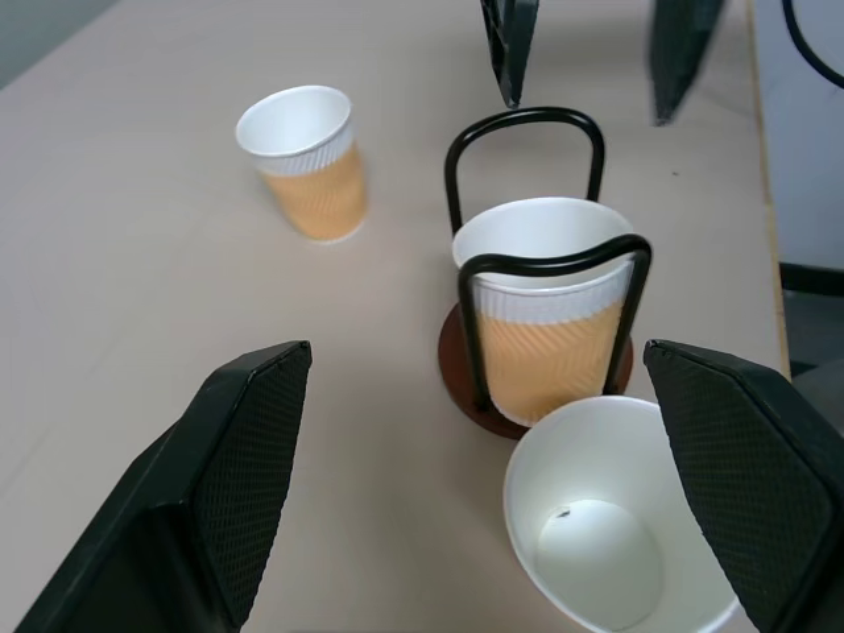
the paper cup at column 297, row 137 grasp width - 2.4 inches
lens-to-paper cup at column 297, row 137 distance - 13.7 inches
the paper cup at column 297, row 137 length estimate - 3.9 inches
